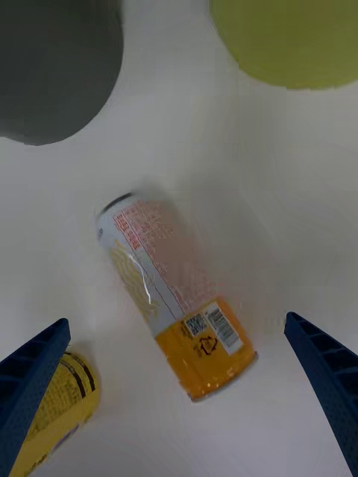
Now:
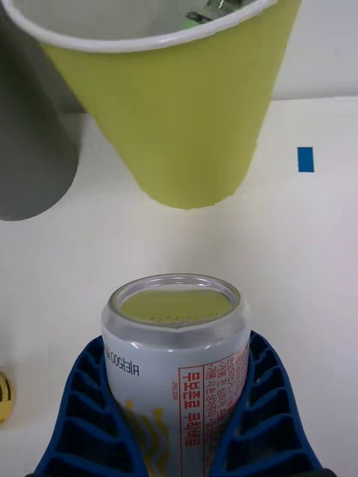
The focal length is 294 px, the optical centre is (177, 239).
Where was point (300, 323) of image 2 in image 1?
out of view
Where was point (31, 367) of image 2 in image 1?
[113, 344]
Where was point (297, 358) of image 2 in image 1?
out of view
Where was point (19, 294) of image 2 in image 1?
[77, 248]
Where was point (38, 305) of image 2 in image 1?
[105, 262]
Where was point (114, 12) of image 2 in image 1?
out of view
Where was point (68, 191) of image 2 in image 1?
[117, 85]
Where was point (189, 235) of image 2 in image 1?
[332, 134]
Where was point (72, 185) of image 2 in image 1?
[120, 73]
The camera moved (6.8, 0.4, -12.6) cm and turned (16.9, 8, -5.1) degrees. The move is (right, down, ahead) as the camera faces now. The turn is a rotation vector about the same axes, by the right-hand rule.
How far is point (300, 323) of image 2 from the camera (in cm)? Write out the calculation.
Match in image 1: out of view, so can't triangulate
Depth ≈ 30.1 cm
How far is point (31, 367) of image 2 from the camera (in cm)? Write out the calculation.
Match in image 1: (113, 344)
Lens distortion: small
Without the rotation = (113, 344) rotated by (-16.9, -8, 5.1) degrees = (37, 456)
Disparity in y = 456 - 367 = 89 px
Pixels from centre = 456 - 239 = 217 px
Depth = (focal length × move down - pixels from centre × move ahead) / disparity = (294 × 0.4 - 217 × (-12.6)) / 89 = (117.6 - (-2734.2)) / 89 = 2851.8 / 89 = 32.0 cm
